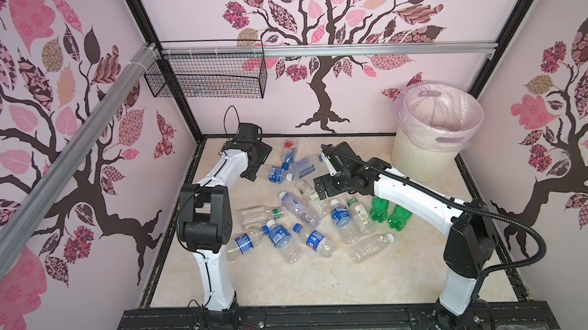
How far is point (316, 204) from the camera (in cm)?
93.8
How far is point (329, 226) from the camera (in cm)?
95.2
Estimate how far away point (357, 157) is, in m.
0.674
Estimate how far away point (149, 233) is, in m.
0.900
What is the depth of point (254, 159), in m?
0.770
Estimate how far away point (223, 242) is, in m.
0.552
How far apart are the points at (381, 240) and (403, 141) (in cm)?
36.6
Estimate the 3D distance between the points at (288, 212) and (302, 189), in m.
0.103
